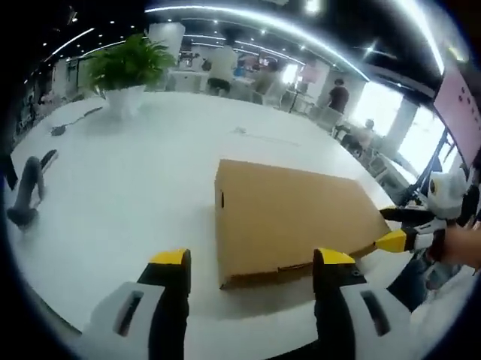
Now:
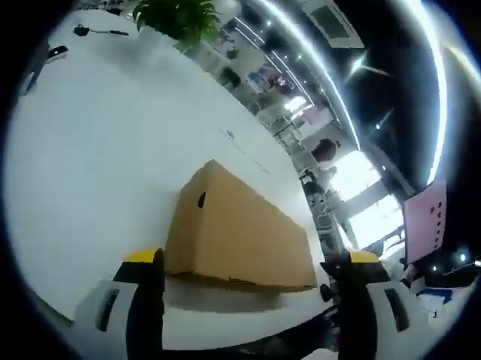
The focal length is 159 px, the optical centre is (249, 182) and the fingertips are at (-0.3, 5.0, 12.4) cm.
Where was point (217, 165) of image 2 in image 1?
[228, 161]
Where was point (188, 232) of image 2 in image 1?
[222, 237]
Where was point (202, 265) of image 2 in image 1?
[239, 265]
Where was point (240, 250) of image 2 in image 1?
[282, 232]
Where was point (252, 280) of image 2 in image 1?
[308, 260]
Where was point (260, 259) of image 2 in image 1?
[311, 233]
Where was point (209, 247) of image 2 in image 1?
[242, 244]
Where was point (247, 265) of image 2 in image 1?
[296, 245]
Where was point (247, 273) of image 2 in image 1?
[299, 254]
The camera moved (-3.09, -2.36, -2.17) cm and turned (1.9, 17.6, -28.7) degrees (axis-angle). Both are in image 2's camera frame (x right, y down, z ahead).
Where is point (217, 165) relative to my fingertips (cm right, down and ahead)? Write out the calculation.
Match in image 1: (228, 161)
Lens distortion: small
Corrected for the turn = (228, 161) rotated by (-1.9, -17.6, 28.7) degrees = (190, 144)
Parallax in x = 190 − 217 = -27 px
Pixels from centre = 190 − 249 = -59 px
Depth = (focal length × move right − pixels from centre × move ahead) / parallax = (159 × (-3.09) − (-59) × (-2.17)) / (-27) = (-491.31 − 128.03) / (-27) = -619.34 / (-27) = 22.9 cm
Right of the camera = (x − centre x) × depth / focal length = (217 − 249) × 22.9 / 159 = -4.6 cm
Down from the camera = (y − centre y) × depth / focal length = (165 − 182) × 22.9 / 159 = -2.4 cm
From the fingertips = (right, down, depth) − fingertips = (-4.6, -2.4, 22.9) − (-0.3, 5.0, 12.4) = (-4.3, -7.4, 10.5) cm
Between the fingers? no
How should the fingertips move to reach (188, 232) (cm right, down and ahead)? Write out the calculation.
Match in image 1: (222, 237)
Lens distortion: small
Corrected for the turn = (222, 237) rotated by (-1.9, -17.6, 28.7) degrees = (139, 215)
Parallax in x = 139 − 188 = -49 px
Pixels from centre = 139 − 249 = -110 px
Depth = (focal length × move right − pixels from centre × move ahead) / parallax = (159 × (-3.09) − (-110) × (-2.17)) / (-49) = (-491.31 − 238.7) / (-49) = -730.01 / (-49) = 14.9 cm
Right of the camera ≈ -6.2 cm
Down from the camera ≈ 5.1 cm
From the fingertips = (right, down, depth) − fingertips = (-6.2, 5.1, 14.9) − (-0.3, 5.0, 12.4) = (-5.9, 0.1, 2.5) cm
Between the fingers? no
